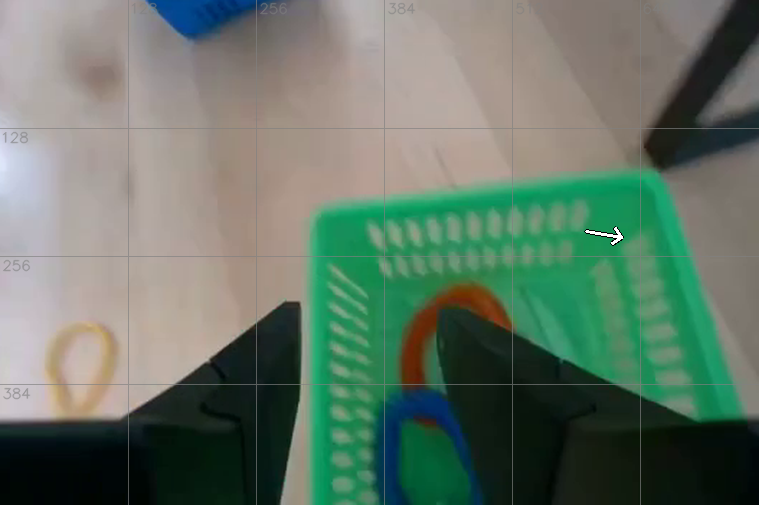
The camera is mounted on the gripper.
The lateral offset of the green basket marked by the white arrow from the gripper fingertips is 88 mm to the right.
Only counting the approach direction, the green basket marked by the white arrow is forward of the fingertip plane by 52 mm.
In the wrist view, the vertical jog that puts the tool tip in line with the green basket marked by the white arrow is 2 mm up.
